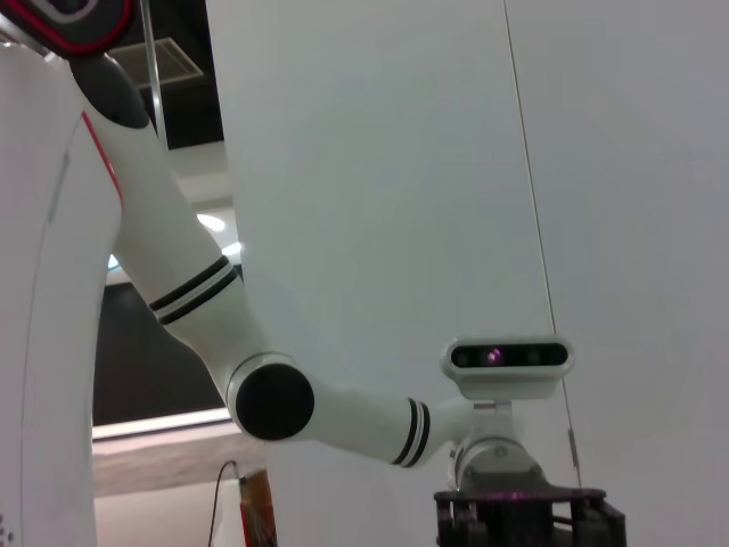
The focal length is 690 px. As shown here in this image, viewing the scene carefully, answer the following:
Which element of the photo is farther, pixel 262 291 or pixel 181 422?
pixel 181 422

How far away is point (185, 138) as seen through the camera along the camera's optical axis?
4331mm

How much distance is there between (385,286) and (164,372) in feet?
9.694

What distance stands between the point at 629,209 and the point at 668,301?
113 millimetres

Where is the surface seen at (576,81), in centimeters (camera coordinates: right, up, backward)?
(23.4, 22.3, -79.7)

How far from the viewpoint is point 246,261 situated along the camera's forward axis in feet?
2.666

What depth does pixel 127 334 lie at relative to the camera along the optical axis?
11.599 ft

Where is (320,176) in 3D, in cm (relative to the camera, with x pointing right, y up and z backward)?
(-6.1, 11.9, -81.6)

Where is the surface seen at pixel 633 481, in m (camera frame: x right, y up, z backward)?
(0.289, -0.227, -0.770)

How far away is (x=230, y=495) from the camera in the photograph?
1624 mm

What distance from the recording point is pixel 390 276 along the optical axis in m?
0.794

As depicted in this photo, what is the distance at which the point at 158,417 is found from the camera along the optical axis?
3514mm

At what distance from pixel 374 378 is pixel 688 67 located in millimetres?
499

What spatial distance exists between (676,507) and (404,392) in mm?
324

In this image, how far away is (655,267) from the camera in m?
0.787

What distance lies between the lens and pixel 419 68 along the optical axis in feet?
2.674

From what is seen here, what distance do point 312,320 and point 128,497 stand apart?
2828mm

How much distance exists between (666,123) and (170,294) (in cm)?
60.0

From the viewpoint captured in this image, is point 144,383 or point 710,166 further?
point 144,383

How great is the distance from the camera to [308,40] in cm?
83.2

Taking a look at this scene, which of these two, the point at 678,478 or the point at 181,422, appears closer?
the point at 678,478
